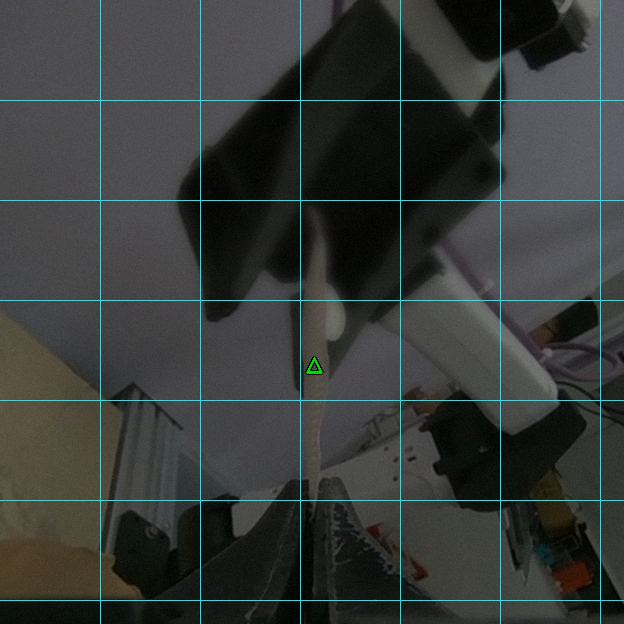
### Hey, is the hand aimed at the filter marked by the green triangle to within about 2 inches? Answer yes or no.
Yes.

